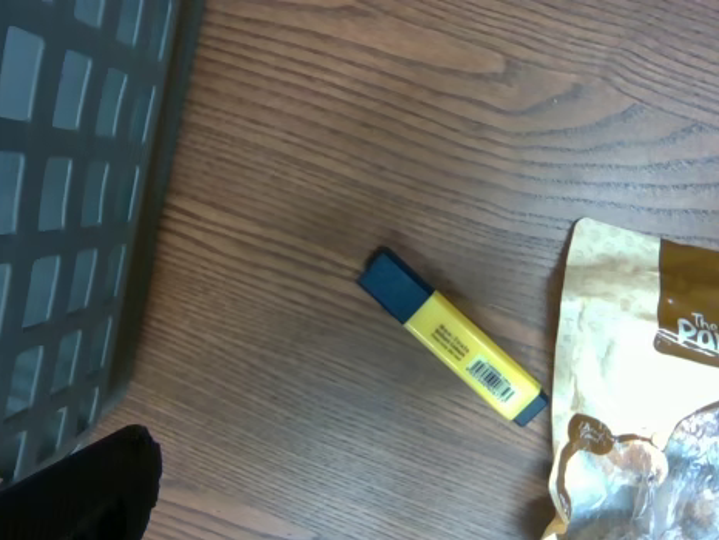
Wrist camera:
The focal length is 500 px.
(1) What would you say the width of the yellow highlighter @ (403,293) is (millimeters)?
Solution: Around 24 millimeters across.
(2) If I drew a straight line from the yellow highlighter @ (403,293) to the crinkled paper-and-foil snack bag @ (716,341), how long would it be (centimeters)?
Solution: Approximately 14.6 centimeters.
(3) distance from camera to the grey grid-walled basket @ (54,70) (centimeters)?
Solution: I'd estimate 15.5 centimeters.
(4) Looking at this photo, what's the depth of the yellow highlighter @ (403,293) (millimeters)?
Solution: Somewhere near 251 millimeters.
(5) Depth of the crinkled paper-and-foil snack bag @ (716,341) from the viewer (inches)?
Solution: About 8.8 inches from the camera.
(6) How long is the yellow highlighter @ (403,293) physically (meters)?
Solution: 0.116 meters, roughly.
